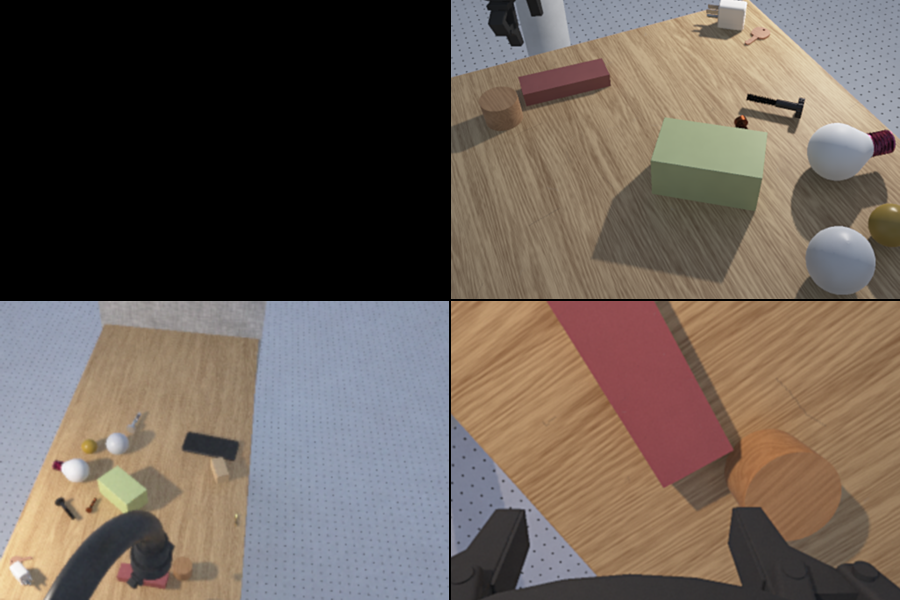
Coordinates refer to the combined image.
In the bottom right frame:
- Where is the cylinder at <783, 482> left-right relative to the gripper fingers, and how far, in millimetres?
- 64 mm right to line up with the cylinder at <783, 482>.
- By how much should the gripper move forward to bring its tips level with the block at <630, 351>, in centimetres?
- I'd say 6.3 cm.
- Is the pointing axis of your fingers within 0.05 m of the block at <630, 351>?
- yes
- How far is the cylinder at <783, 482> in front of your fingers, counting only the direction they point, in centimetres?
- 4.7 cm.
